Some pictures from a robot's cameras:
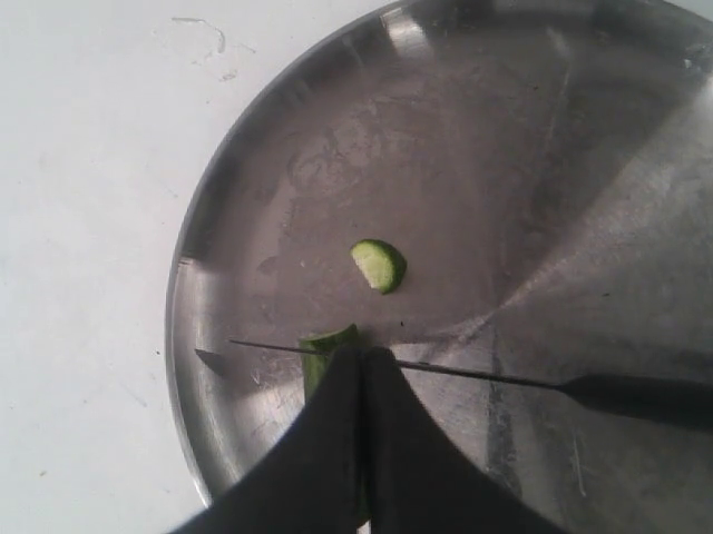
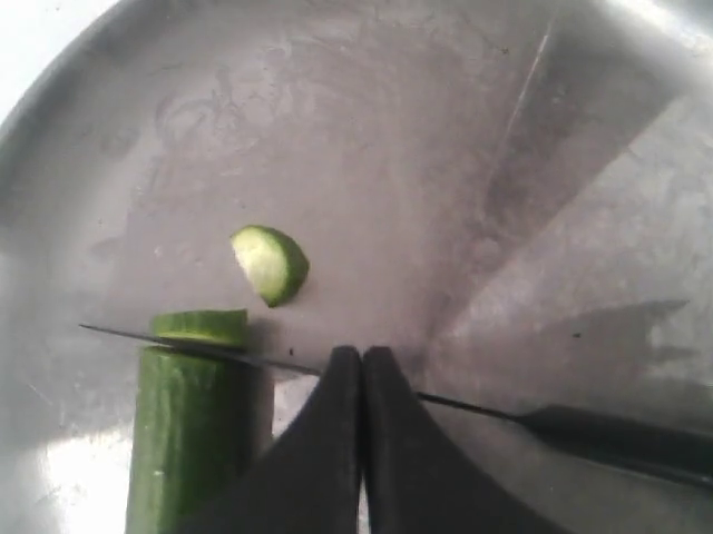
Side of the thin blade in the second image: left.
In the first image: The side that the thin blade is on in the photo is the right.
